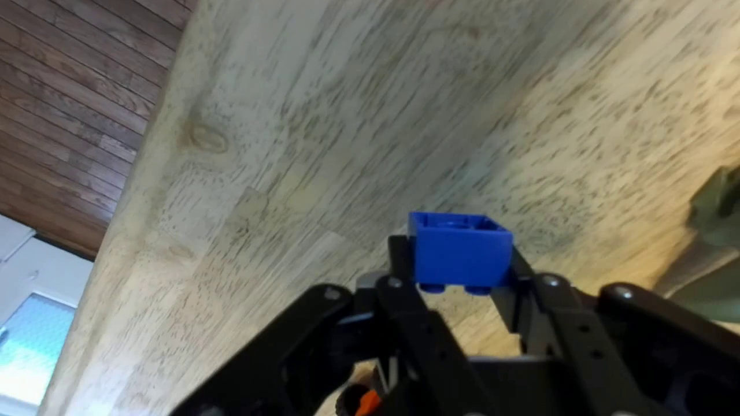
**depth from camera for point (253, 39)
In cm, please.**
Roughly 14.2cm from the viewpoint.

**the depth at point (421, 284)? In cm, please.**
Roughly 14.5cm.

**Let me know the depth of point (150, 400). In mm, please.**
Its depth is about 296mm.

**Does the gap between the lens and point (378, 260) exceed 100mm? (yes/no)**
yes

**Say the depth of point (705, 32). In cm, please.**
I'd estimate 13.4cm.

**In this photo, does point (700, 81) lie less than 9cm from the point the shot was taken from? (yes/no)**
no

